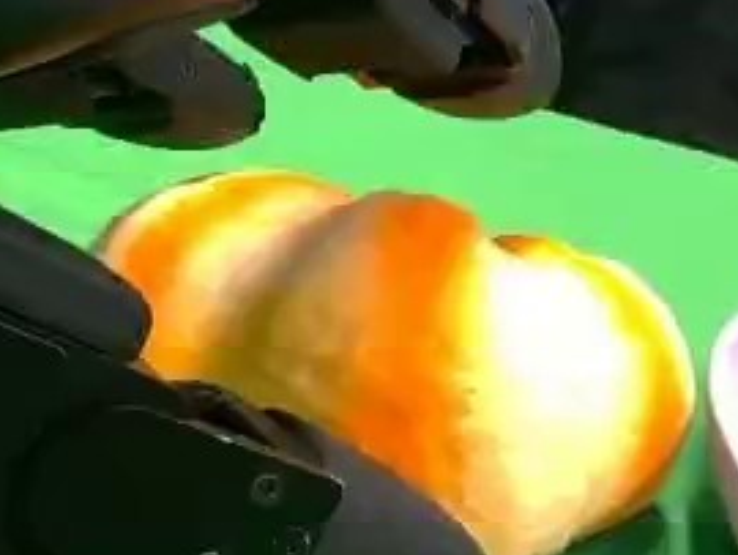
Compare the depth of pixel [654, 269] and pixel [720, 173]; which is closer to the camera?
pixel [654, 269]
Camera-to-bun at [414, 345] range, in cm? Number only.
13.9
